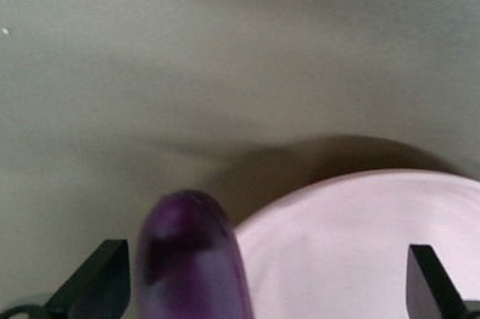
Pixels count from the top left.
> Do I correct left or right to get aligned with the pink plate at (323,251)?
right
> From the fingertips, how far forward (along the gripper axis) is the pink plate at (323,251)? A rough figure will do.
2 inches
